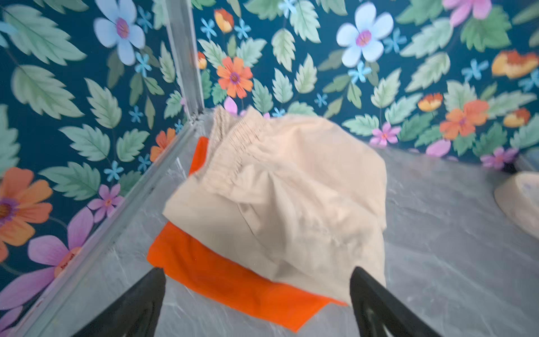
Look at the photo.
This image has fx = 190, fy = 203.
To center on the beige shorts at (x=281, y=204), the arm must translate right.
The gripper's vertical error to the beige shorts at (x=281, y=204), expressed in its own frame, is 44 millimetres down.
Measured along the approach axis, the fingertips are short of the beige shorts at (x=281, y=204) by 118 millimetres.
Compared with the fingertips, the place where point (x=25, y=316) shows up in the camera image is lower.
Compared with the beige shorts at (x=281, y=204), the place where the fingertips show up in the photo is lower.
